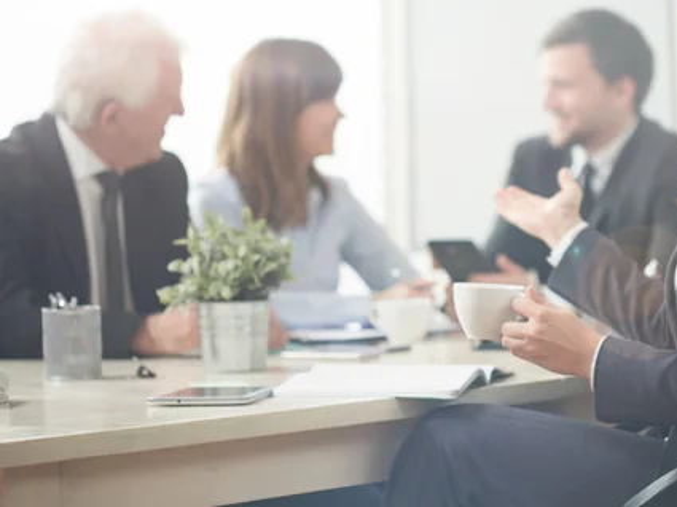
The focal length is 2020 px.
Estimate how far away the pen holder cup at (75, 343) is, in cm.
265.5
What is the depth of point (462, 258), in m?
3.27
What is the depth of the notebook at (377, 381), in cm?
251.5
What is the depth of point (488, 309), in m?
2.61
